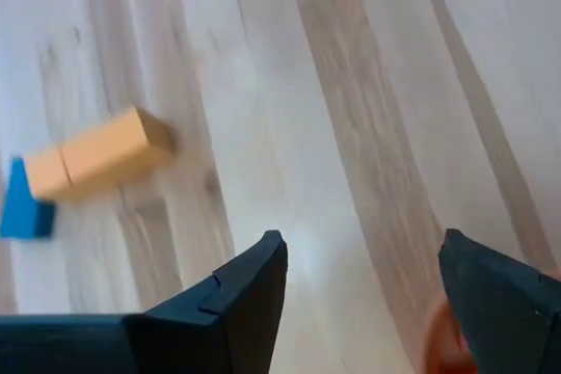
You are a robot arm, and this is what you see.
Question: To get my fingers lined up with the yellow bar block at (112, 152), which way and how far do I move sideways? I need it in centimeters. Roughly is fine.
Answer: 15 cm left

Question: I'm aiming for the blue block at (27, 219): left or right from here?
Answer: Left

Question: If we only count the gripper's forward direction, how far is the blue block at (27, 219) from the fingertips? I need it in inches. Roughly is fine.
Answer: 5 in

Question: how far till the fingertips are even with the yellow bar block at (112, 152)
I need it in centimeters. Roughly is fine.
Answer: 12 cm

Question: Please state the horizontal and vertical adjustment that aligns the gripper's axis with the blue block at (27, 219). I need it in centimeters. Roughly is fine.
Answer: 23 cm left, 5 cm down

